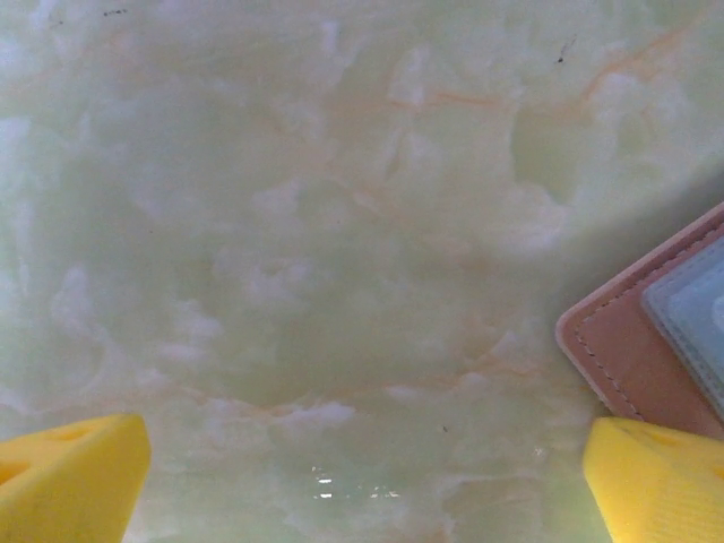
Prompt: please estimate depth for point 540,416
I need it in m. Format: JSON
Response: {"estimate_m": 0.094}

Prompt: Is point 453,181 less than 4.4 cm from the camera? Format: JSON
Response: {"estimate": false}

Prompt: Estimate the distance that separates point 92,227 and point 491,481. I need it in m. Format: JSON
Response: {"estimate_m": 0.107}

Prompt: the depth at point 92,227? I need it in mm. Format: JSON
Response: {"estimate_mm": 103}

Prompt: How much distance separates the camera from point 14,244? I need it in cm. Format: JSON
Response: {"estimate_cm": 10.6}

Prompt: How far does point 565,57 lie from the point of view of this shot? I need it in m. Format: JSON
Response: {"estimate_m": 0.089}

